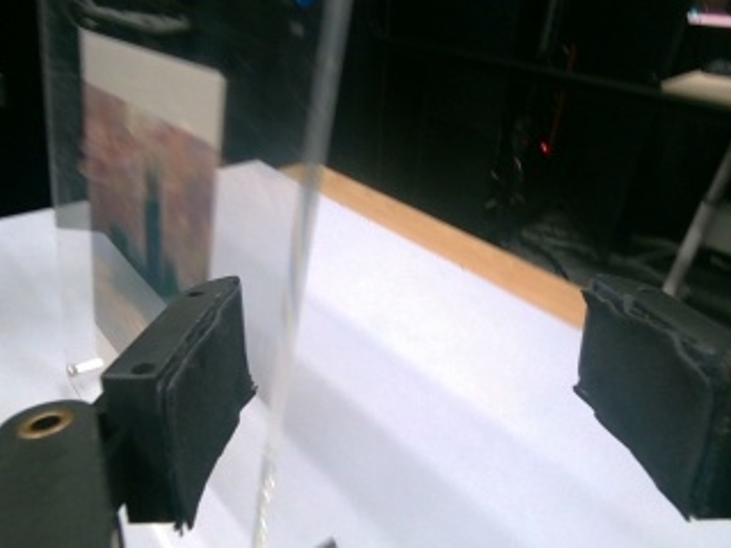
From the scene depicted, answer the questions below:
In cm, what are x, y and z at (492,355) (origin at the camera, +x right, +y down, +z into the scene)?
(10.8, 6.9, 42.2)

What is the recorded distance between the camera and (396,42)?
1.403m

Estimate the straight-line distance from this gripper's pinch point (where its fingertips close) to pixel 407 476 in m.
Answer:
0.240

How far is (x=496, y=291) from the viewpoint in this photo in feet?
1.651

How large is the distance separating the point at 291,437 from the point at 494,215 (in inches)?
65.87

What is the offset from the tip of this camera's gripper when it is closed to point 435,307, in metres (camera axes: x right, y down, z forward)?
(0.057, 0.025, 0.361)

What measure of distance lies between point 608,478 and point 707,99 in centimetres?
95.3

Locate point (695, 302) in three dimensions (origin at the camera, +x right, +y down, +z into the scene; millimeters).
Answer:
(1163, 101, 1728)

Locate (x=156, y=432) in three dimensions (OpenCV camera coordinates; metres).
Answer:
(-0.027, 0.021, 0.065)

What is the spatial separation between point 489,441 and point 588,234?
5.822ft

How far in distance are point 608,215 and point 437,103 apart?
747 millimetres

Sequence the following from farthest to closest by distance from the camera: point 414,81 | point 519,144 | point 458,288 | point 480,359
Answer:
point 519,144 → point 414,81 → point 458,288 → point 480,359

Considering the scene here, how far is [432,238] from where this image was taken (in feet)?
2.069

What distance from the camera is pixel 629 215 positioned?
1.785 metres

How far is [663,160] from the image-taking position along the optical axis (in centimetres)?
173.0

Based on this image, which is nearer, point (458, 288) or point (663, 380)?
point (663, 380)

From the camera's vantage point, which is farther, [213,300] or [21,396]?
[21,396]

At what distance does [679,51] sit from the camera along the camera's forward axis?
138.8 centimetres

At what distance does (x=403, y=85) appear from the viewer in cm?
162.9

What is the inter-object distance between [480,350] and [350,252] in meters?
0.193

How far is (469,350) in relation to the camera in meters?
0.424

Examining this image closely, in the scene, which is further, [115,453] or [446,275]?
[446,275]

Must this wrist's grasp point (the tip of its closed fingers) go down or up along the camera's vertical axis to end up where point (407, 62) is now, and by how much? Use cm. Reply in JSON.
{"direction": "up", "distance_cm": 68.9}

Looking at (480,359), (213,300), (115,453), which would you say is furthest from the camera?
(480,359)

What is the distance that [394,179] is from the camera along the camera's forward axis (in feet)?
5.868

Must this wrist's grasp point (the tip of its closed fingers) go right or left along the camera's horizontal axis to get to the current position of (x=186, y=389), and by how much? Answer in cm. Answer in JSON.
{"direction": "left", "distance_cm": 3.5}

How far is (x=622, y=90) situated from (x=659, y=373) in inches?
44.30
